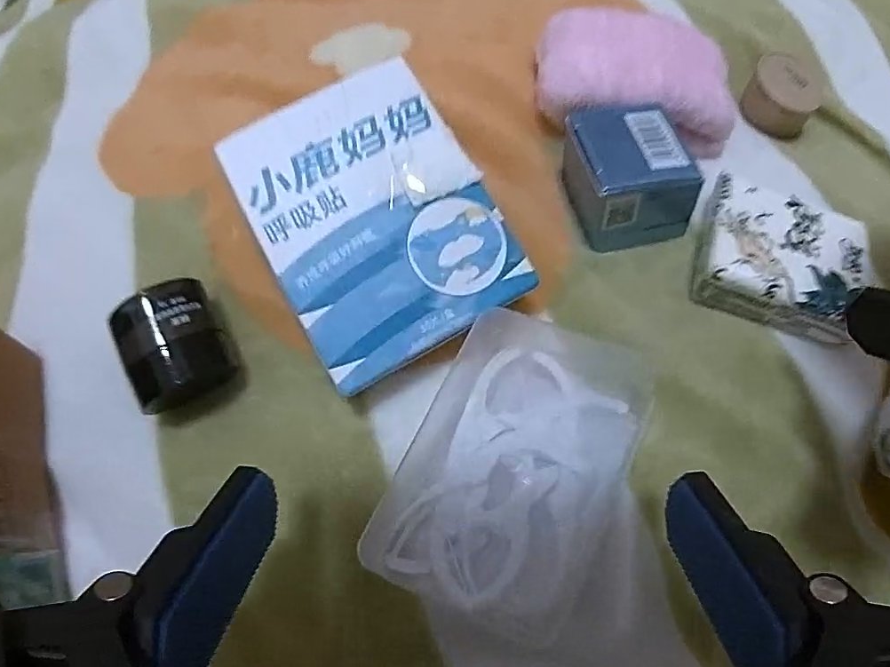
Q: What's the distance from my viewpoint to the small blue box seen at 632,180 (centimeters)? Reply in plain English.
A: The small blue box seen at 632,180 is at a depth of 16.0 cm.
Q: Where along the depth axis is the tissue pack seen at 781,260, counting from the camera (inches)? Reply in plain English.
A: The tissue pack seen at 781,260 has a depth from the camera of 6.1 in.
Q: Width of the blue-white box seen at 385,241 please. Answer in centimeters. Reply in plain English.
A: The width across the blue-white box seen at 385,241 works out to 6.4 cm.
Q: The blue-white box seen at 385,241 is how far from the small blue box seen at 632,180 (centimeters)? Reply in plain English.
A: The straight-line distance between the small blue box seen at 632,180 and the blue-white box seen at 385,241 is 7.7 cm.
